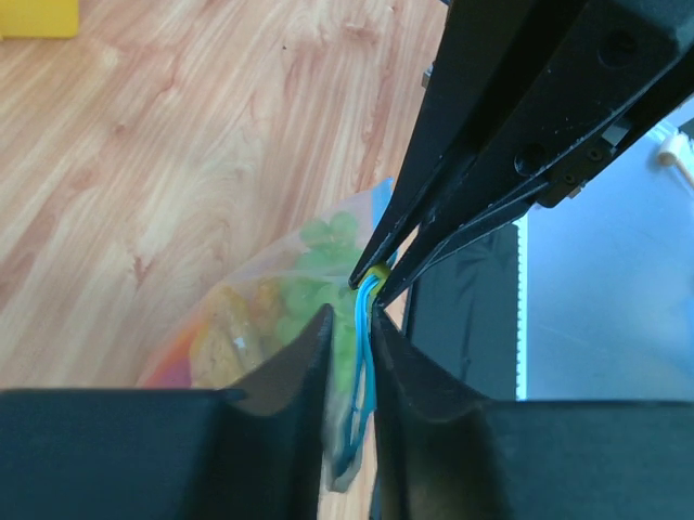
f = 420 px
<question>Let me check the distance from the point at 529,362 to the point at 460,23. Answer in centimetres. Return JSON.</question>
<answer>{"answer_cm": 36.6}</answer>
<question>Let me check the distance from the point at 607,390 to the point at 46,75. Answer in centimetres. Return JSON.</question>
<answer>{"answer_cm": 57.3}</answer>
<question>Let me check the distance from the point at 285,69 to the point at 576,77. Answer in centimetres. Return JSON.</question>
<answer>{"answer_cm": 35.6}</answer>
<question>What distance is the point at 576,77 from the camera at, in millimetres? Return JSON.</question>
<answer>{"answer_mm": 95}</answer>
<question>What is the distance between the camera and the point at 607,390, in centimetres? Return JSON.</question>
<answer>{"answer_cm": 44.2}</answer>
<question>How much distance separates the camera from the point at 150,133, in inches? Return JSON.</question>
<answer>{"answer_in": 12.5}</answer>
